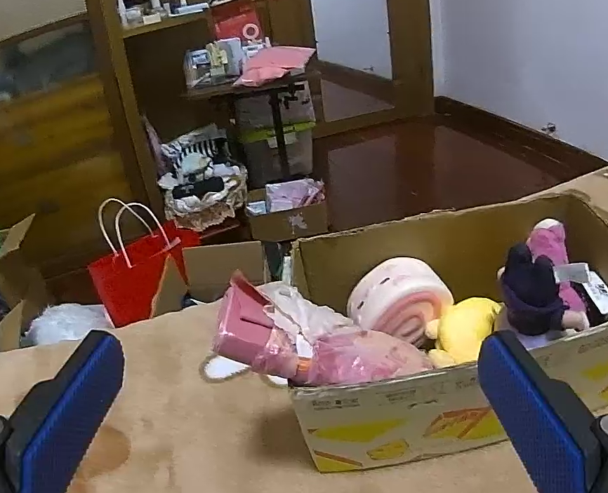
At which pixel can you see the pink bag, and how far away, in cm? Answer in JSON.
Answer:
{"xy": [307, 350], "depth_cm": 22.1}

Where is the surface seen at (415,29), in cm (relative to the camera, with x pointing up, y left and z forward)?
(109.0, -57.2, 194.4)

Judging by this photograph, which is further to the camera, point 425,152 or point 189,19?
point 425,152

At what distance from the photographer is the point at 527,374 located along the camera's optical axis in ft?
0.284

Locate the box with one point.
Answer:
[476,405]

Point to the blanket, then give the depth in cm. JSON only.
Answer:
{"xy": [182, 468], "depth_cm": 29.0}

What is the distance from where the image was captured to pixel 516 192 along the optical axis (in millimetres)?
1493

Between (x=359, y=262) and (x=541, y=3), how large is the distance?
164.9 centimetres

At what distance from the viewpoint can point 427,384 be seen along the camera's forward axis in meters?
0.215

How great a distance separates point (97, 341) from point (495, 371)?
3.91 inches

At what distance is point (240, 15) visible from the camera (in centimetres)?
148.6

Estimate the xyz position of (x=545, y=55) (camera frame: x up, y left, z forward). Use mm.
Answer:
(757, -990, 1444)

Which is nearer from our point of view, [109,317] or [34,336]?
[34,336]

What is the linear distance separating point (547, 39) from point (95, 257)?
1900 millimetres

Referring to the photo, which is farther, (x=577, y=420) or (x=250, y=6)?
(x=250, y=6)

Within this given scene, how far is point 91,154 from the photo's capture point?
1.207m

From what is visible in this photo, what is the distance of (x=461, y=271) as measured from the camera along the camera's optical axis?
353 millimetres

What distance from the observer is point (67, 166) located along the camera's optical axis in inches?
47.12

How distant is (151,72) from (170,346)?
3.845 ft

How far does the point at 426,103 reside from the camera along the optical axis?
2191mm
